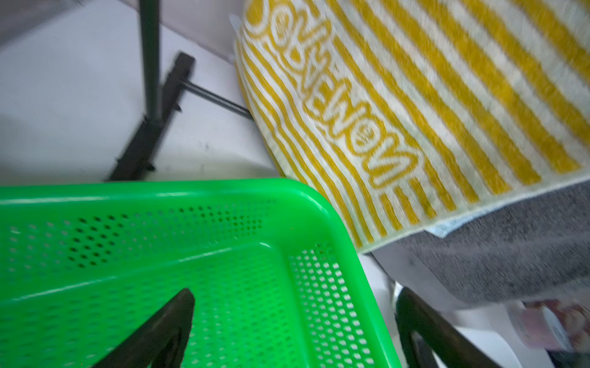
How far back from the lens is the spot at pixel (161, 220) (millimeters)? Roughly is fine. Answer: About 171 millimetres.
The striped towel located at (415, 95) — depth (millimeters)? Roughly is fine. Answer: Roughly 170 millimetres.
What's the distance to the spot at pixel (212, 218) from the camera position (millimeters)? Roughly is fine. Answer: Looks like 197 millimetres.
